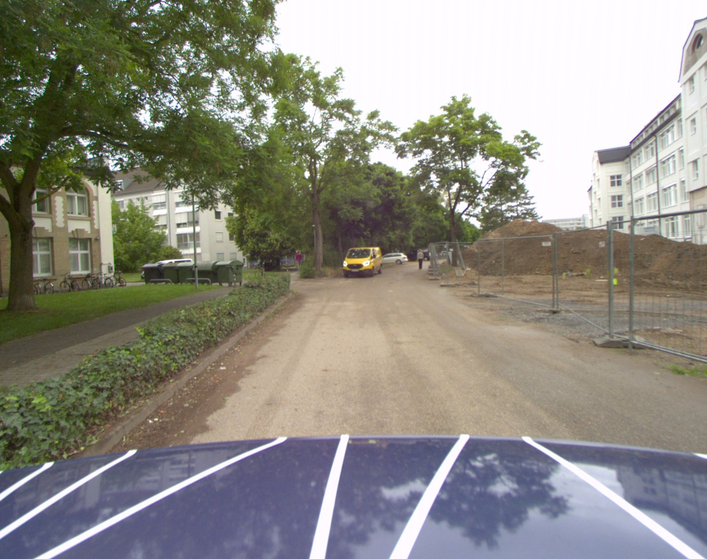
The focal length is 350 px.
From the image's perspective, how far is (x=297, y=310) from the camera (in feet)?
36.7

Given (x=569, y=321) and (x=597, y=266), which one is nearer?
(x=569, y=321)

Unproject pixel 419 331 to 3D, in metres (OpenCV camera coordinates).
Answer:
(1.42, 1.12, 7.81)

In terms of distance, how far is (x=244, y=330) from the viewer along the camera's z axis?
7477 mm

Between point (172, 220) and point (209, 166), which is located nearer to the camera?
point (209, 166)

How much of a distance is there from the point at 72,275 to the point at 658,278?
30.2 meters

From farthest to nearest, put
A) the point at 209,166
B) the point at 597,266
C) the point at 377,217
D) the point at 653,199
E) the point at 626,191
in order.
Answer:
1. the point at 626,191
2. the point at 653,199
3. the point at 377,217
4. the point at 597,266
5. the point at 209,166

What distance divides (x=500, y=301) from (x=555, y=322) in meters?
3.66

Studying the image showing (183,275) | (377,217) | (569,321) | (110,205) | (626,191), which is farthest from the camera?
(626,191)

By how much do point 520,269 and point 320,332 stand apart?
51.4ft

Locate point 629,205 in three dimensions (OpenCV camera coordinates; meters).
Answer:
(51.60, -13.93, 66.90)

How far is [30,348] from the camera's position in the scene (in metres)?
6.57

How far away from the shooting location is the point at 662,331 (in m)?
7.24

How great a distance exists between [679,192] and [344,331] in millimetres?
57174

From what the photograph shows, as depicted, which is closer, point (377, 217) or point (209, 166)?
point (209, 166)

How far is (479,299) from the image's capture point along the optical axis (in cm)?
1230

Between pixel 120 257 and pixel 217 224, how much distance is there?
53.0ft

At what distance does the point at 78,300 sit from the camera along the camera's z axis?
1411 centimetres

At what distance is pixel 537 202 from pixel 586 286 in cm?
7192

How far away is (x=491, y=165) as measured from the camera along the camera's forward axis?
19.6m

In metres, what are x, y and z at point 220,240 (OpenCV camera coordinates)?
(-19.65, -5.74, 51.33)

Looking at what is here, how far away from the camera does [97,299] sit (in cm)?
1434

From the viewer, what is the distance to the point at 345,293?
15.4 metres
